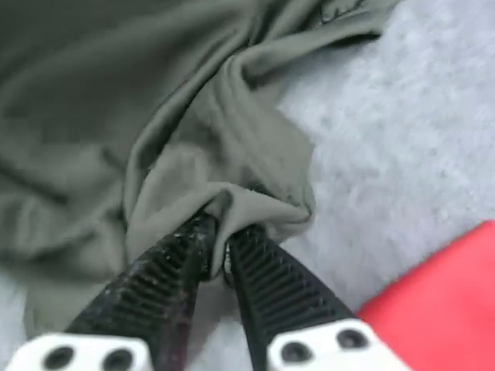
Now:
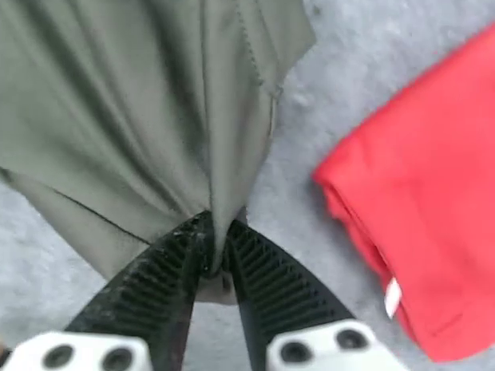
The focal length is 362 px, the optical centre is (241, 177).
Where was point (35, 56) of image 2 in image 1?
[105, 231]
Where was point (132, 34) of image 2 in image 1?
hidden
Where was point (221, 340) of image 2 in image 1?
out of view
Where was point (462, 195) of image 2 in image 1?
out of view
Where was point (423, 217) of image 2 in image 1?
out of view
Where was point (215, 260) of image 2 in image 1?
moved
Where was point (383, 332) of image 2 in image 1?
out of view
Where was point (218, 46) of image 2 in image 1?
hidden
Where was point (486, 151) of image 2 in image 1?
[459, 347]
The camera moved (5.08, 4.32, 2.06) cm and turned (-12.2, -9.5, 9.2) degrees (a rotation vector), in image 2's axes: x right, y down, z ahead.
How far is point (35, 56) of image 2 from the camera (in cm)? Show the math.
In image 1: (105, 231)
Lens distortion: small
Corrected for the turn = (105, 231) rotated by (12.2, 9.5, -9.2) degrees = (175, 168)
Shift in x = 175 − 35 = 140 px
Pixels from centre = 175 − 241 = -66 px
Depth = (focal length × move right − pixels from centre × move ahead) ÷ shift = (362 × 5.08 − (-66) × 2.06) ÷ 140 = (1838.96 − (-135.96)) ÷ 140 = 1974.92 ÷ 140 = 14.1 cm
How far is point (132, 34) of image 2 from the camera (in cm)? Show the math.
In image 1: hidden, so can't triangulate
Depth by eye ≈ 14.5 cm
